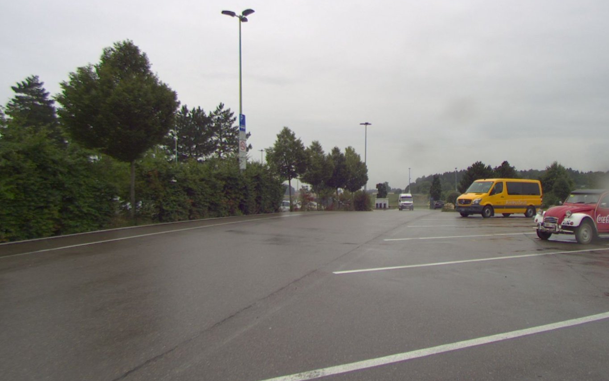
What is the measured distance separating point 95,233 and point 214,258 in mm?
5791

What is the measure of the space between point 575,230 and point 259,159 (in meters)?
16.7

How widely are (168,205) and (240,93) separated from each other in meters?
9.05

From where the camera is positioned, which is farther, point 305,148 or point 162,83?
point 305,148

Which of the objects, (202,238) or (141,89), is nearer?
(202,238)

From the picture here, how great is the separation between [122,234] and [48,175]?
8.03 feet

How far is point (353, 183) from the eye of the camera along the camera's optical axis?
45429 millimetres

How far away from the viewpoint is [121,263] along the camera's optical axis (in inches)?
320

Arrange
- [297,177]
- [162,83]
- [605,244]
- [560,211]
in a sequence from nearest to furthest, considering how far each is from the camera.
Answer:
1. [605,244]
2. [560,211]
3. [162,83]
4. [297,177]

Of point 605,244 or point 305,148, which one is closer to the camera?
point 605,244

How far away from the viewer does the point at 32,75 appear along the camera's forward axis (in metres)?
49.3

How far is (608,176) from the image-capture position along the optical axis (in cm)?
6230

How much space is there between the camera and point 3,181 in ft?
36.7

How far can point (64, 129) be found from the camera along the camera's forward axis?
1526cm

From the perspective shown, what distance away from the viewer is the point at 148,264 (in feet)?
26.7

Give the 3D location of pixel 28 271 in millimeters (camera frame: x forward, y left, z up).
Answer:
(7421, 4439, -1254)

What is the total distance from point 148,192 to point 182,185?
1.93 m

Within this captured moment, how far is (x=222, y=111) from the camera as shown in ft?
174

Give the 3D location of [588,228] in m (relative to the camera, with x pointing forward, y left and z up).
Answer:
(11.78, -7.83, -1.02)

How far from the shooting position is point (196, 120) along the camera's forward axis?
52.1 m

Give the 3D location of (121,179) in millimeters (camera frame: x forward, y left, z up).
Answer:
(14934, 6006, 337)

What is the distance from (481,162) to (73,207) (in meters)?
41.7

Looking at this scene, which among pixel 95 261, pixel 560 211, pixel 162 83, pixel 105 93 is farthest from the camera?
pixel 162 83
